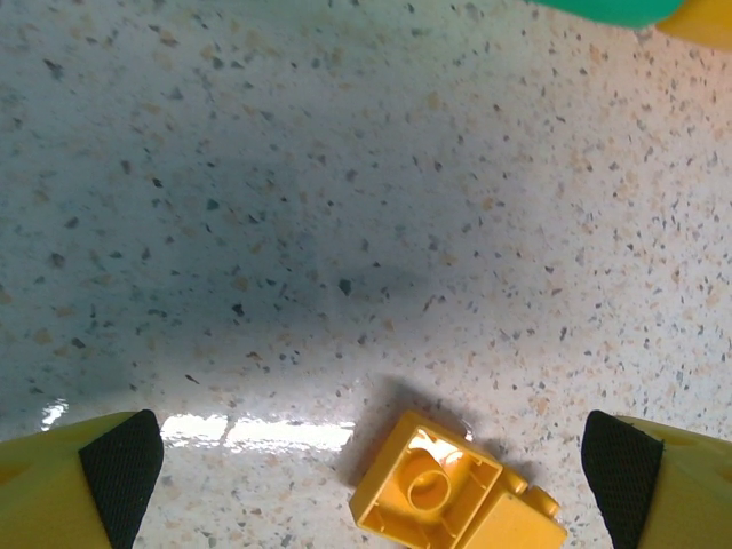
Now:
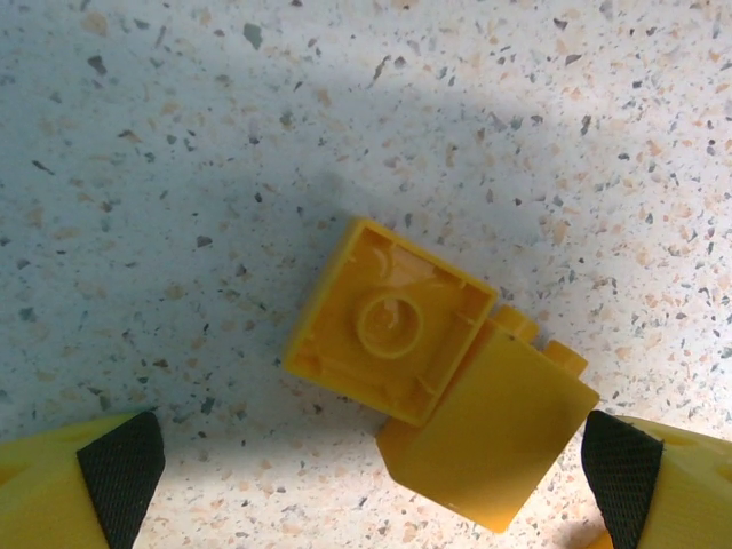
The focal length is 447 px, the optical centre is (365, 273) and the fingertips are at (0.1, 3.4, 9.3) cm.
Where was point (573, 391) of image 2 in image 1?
[549, 530]
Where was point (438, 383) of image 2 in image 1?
[459, 529]
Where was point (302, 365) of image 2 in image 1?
[368, 524]
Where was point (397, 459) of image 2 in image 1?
out of view
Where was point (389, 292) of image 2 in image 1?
[430, 469]
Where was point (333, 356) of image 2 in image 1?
[389, 515]
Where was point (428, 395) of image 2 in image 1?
[451, 538]
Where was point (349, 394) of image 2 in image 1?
[397, 540]
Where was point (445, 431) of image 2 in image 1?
out of view
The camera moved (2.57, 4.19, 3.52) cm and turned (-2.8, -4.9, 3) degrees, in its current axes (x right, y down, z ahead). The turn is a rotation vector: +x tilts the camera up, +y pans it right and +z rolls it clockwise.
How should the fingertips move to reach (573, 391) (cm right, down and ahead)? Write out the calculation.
Match in image 1: (549, 530)
Lens distortion: small
With the camera's turn undone = (549, 530) rotated by (2.8, 4.9, -3) degrees = (603, 500)
Shift in y = 500 - 391 = 109 px
Pixels from centre = 500 - 273 = 227 px
Depth = (focal length · move down - pixels from centre · move ahead) / shift = (447 · 4.19 - 227 · 3.52) / 109 = (1872.93 - 799.04) / 109 = 1073.89 / 109 = 9.9 cm
Right of the camera = (x - centre x) · depth / focal length = (573 - 365) · 9.9 / 447 = 4.6 cm
Down from the camera = (y - centre y) · depth / focal length = (391 - 273) · 9.9 / 447 = 2.6 cm
Offset = (right, down, depth) - fingertips = (4.6, 2.6, 9.9) - (0.1, 3.4, 9.3) = (4.5, -0.8, 0.6) cm
Between the fingers? maybe
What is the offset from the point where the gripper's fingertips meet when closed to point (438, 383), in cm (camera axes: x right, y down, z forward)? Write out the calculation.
Match in image 1: (459, 529)
Lens distortion: small
With the camera's turn undone = (459, 529) rotated by (2.8, 4.9, -3) degrees = (509, 500)
Shift in y = 500 - 383 = 117 px
Pixels from centre = 500 - 273 = 227 px
Depth = (focal length · move down - pixels from centre · move ahead) / shift = (447 · 4.19 - 227 · 3.52) / 117 = (1872.93 - 799.04) / 117 = 1073.89 / 117 = 9.2 cm
Right of the camera = (x - centre x) · depth / focal length = (438 - 365) · 9.2 / 447 = 1.5 cm
Down from the camera = (y - centre y) · depth / focal length = (383 - 273) · 9.2 / 447 = 2.3 cm
Offset = (right, down, depth) - fingertips = (1.5, 2.3, 9.2) - (0.1, 3.4, 9.3) = (1.4, -1.1, -0.1) cm
Between the fingers? maybe
